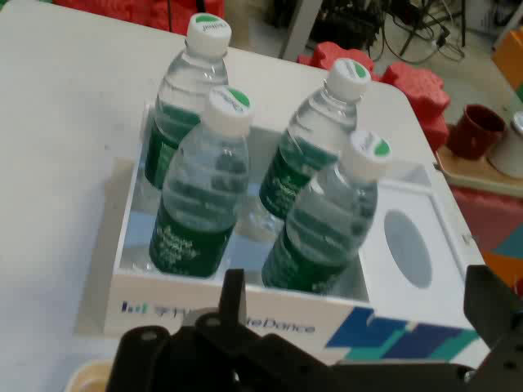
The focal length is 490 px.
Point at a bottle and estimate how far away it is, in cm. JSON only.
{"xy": [320, 240], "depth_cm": 34.3}
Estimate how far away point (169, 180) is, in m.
0.335
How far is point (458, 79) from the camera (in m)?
2.246
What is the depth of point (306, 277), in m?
0.366
